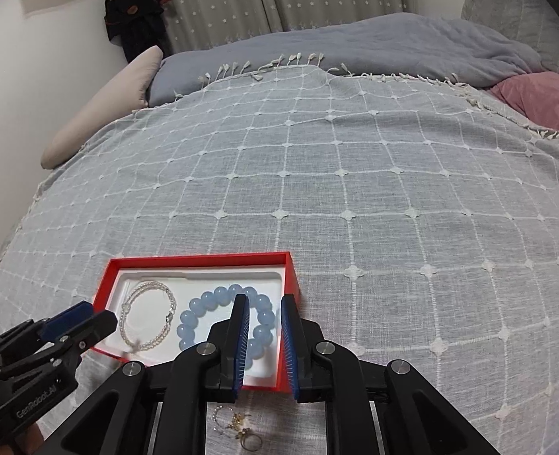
- I want to know how far the surface at (410,340) is from the camera. (in m) Answer in JSON.
- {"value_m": 0.157}
- Please determine whether the surface at (337,186) is closer to the camera than the surface at (457,318). Answer in JSON.
- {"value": false}
- Distance of the surface at (183,248) from the lens? (in m) Answer in JSON.
- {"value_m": 0.260}
- Does the surface at (248,189) fall at a range of less than 0.6 metres from the camera? Answer in JSON.
- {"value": true}
- Find the distance between the surface at (366,148) and the camera. (in m) Answer in JSON.
- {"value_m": 0.316}
